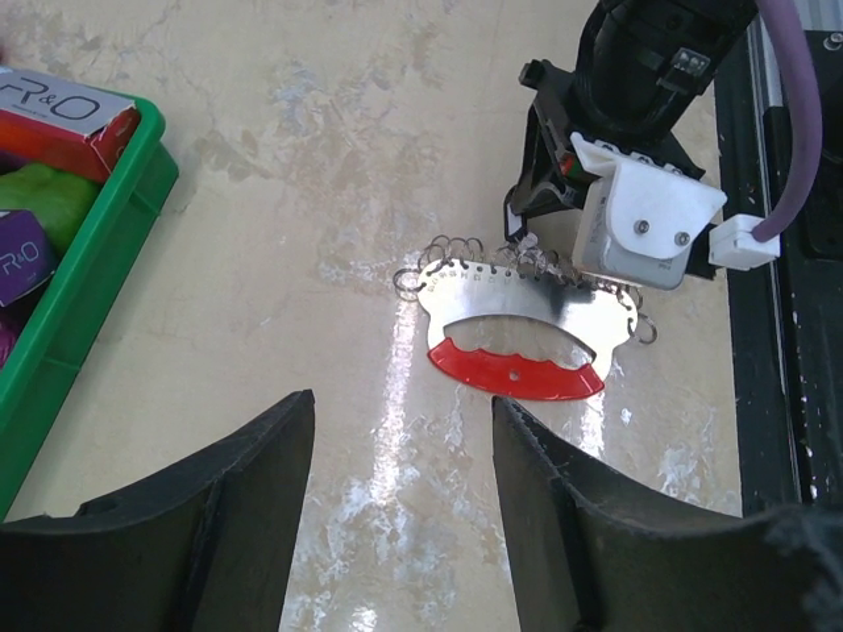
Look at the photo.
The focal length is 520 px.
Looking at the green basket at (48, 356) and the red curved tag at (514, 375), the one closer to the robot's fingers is the red curved tag.
